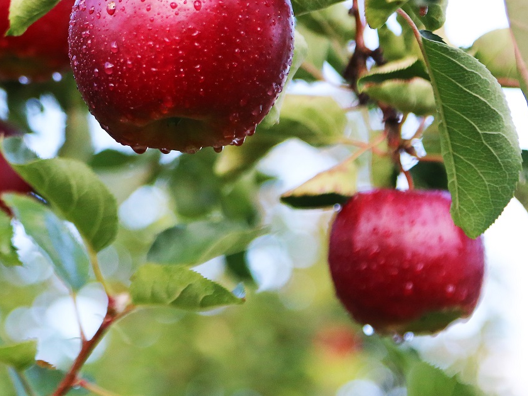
<question>Say the depth of the red apple seen at (181,42).</question>
<answer>around 16.7 inches</answer>
